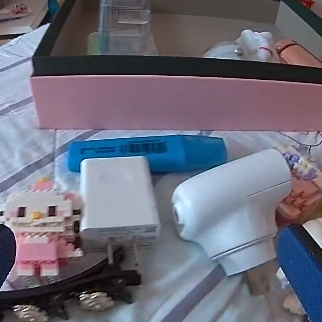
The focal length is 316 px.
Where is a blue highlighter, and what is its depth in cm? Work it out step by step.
Pixel: (151, 151)
Edge pixels: (67, 157), (227, 151)
Apparent span = √((227 − 67)² + (157 − 151)²) = 160 px
Real span ≈ 10.4 cm
Distance = focal length × real span / apparent span = 316 × 10.4 / 160 = 20.5 cm
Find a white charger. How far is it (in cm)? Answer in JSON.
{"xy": [117, 202], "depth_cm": 15.8}
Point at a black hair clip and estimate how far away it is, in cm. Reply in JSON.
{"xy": [74, 292], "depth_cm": 13.3}
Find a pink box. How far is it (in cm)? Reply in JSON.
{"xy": [202, 103], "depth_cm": 22.1}
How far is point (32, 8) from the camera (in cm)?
115.5
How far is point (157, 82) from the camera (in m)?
0.209
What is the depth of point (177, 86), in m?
0.211
